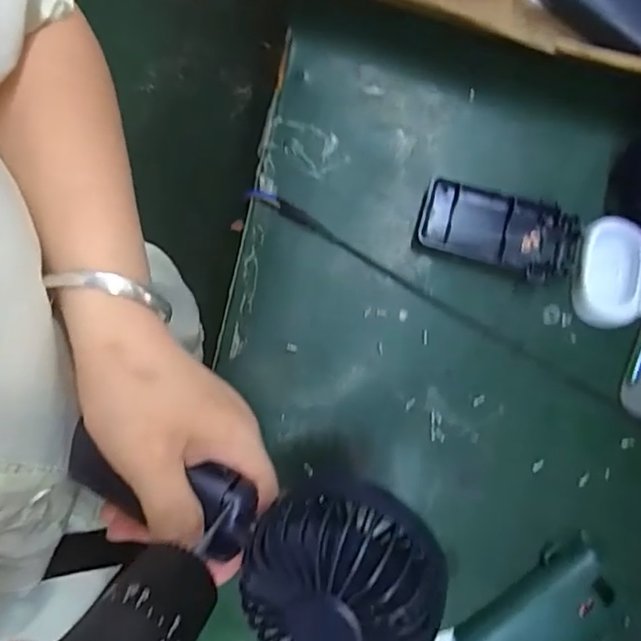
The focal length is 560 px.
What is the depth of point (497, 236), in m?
0.335
